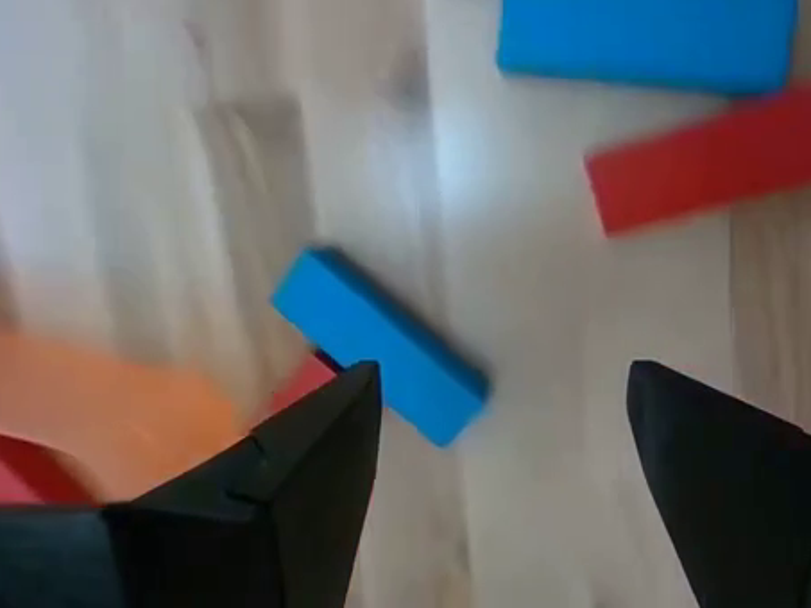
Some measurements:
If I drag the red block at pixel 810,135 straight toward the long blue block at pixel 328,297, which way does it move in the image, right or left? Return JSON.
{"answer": "left"}

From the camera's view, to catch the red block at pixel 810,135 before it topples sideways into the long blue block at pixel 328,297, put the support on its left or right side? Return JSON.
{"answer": "left"}

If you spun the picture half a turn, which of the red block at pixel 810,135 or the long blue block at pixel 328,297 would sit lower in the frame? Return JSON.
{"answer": "the red block"}

